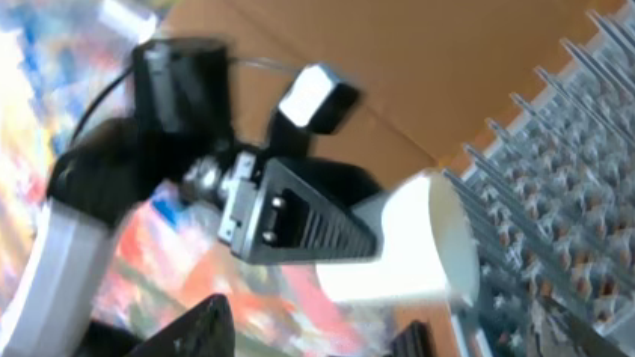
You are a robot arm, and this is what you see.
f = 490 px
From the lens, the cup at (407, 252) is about 272 millimetres away.
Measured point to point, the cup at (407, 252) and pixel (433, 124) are 736 millimetres apart.
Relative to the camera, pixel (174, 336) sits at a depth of 78 millimetres.
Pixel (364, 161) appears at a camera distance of 1014 millimetres.
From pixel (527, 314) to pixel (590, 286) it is 84 millimetres.
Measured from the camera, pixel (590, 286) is 487 millimetres away.
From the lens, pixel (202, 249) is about 1143 millimetres away.
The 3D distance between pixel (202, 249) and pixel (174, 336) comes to 1098 millimetres.
